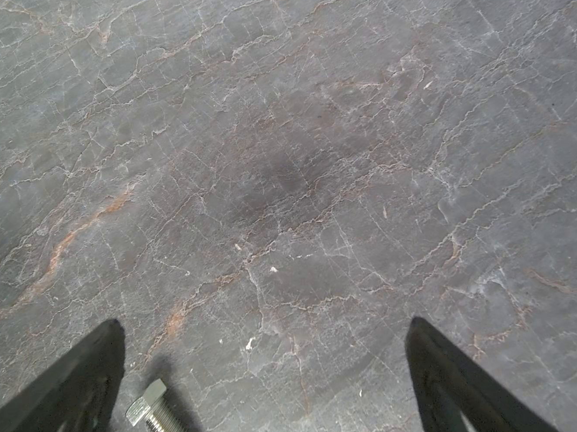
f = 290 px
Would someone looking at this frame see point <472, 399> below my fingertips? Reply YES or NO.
YES
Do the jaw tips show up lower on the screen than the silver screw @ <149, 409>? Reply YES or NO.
NO
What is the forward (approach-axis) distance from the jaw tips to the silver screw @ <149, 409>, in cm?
3.6
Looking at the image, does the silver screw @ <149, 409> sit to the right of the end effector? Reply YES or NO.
NO
